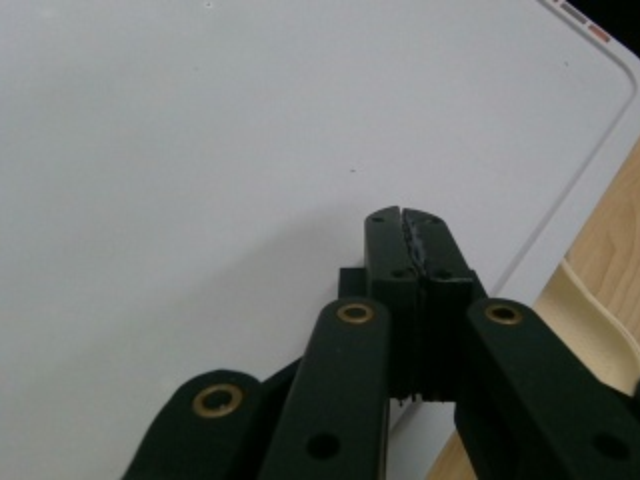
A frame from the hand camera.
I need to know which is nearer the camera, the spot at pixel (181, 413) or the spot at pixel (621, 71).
The spot at pixel (181, 413).

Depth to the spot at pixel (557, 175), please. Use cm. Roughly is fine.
About 14 centimeters.

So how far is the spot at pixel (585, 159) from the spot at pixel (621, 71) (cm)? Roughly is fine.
About 5 centimeters.

